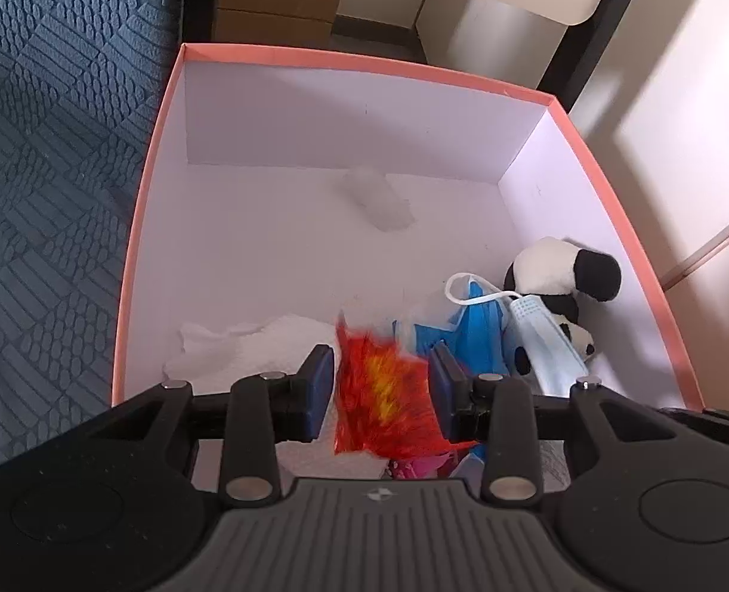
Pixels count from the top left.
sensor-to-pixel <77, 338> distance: 257 mm.
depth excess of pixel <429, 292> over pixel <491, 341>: 81 mm.
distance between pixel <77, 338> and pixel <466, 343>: 255 mm.
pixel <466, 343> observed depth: 267 mm.
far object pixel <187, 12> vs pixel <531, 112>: Pixel <531, 112>.
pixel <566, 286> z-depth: 288 mm.
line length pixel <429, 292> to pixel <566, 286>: 104 mm.
